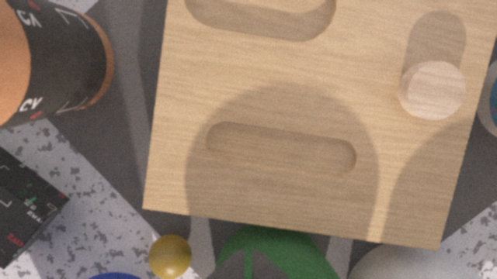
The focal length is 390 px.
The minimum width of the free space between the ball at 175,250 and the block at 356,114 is 3 centimeters.
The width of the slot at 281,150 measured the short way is 2 centimeters.
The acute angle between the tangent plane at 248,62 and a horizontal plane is 0°.
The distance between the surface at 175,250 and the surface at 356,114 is 14 centimeters.
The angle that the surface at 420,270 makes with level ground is 87°.
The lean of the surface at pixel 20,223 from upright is 90°.
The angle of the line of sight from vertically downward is 11°.
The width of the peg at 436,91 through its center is 3 centimeters.
